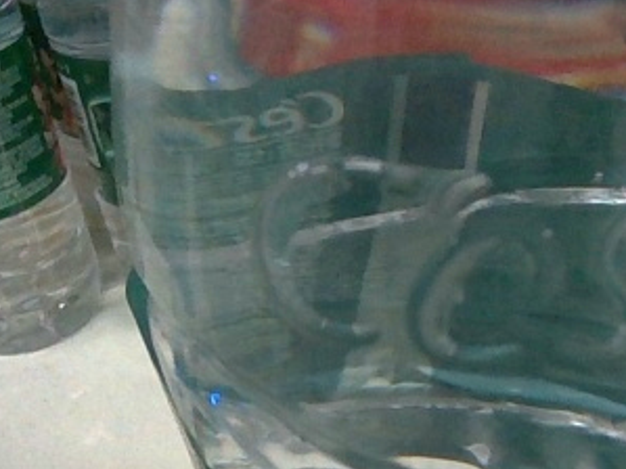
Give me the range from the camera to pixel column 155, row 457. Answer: Pixel column 155, row 457 sits about 27.9cm away.
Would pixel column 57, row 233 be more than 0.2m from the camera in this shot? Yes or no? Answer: Yes.
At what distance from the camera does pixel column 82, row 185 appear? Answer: Estimated at 33.1cm.
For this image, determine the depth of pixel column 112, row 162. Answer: 30.3cm from the camera.
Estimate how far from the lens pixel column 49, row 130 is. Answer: 31.4cm from the camera.
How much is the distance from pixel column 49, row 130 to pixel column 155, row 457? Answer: Roughly 12.4cm in a straight line.
